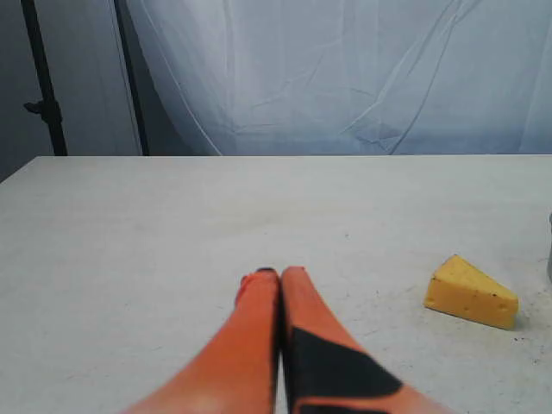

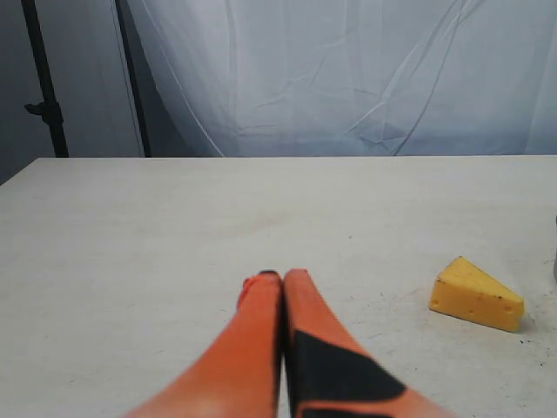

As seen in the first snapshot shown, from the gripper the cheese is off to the right.
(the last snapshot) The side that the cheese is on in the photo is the right.
